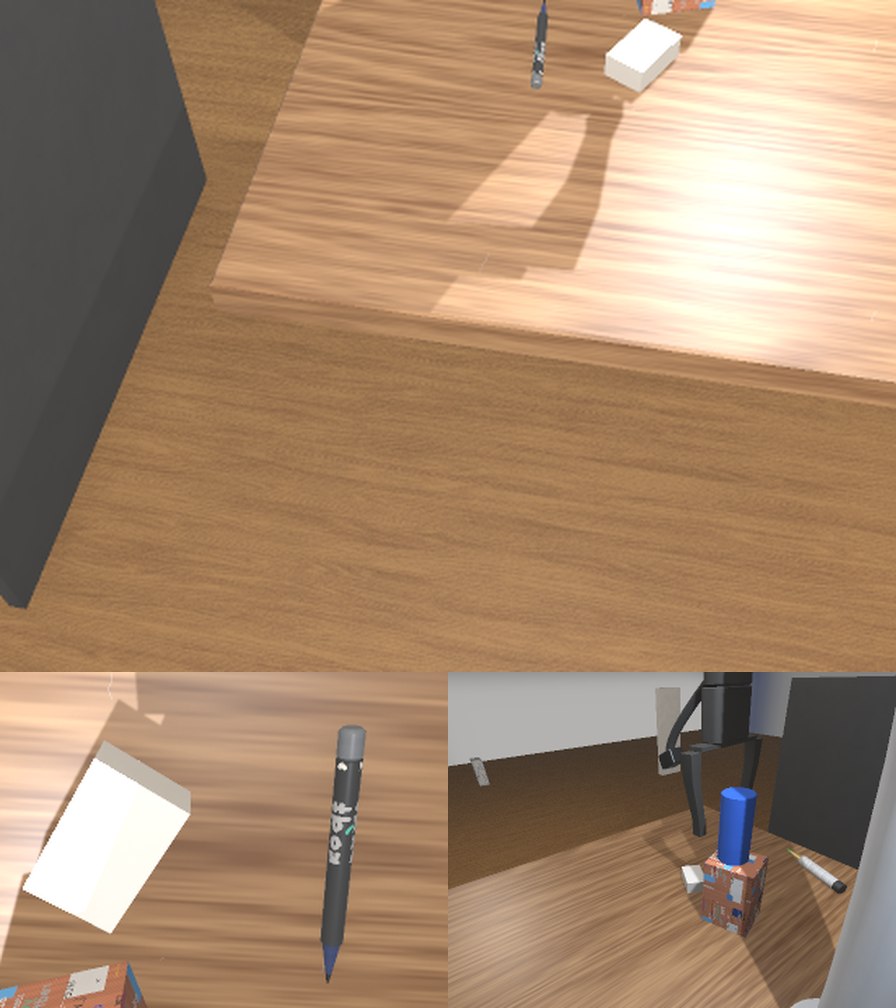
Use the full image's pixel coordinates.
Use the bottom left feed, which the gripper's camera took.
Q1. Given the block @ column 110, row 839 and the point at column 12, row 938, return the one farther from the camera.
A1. That's the point at column 12, row 938.

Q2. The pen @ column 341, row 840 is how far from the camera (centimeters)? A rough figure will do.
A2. The depth is 18cm.

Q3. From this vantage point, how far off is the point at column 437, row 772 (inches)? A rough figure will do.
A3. Its depth is about 7in.

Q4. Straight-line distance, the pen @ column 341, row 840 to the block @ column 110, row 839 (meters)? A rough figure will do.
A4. 0.07m or so.

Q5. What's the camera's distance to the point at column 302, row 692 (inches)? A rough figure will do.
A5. Close to 7in.

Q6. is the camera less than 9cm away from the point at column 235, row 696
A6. No.

